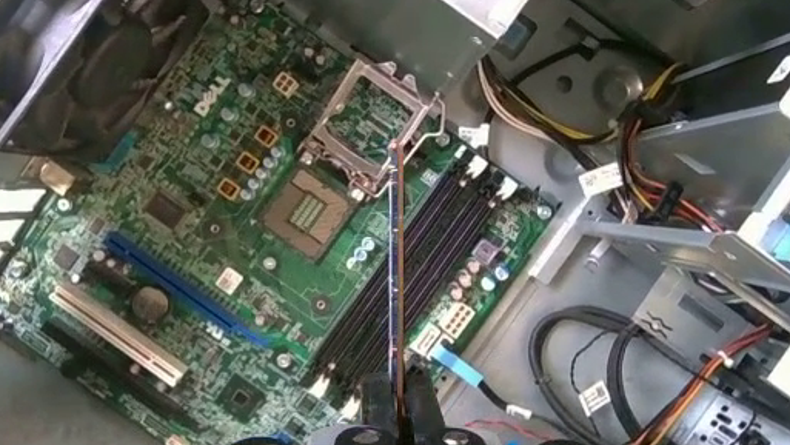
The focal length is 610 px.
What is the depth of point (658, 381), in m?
0.357
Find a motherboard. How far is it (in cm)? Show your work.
Pixel: (202, 281)
Edge pixels: (141, 425), (400, 80)
Span in the image = √((400 − 141)² + (425 − 80)²) = 431 px
Actual span ≈ 24.6 cm
Depth = focal length × actual span / span in the image = 610 × 24.6 / 431 = 34.8 cm
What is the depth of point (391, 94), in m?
0.333
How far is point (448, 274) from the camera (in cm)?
34.7
